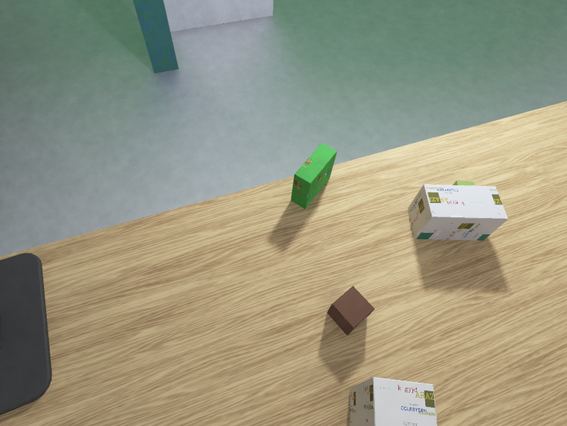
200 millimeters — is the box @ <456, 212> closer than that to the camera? no
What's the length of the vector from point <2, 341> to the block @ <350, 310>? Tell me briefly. The distance is about 476 millimeters.
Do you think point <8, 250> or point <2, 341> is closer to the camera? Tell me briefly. Point <2, 341> is the nearer one.
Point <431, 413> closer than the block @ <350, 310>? yes
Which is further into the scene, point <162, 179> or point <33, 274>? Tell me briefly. I think point <162, 179>.
